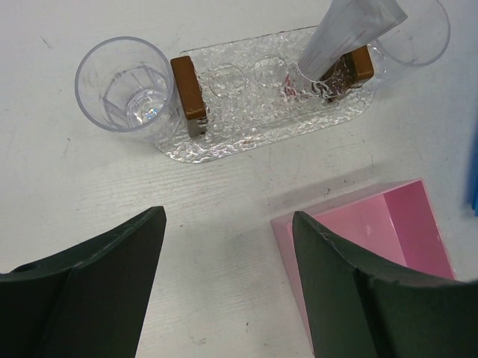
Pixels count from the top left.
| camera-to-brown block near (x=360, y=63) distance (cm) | 28 |
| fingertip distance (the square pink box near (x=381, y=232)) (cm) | 28 |
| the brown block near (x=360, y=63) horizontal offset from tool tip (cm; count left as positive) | -12 |
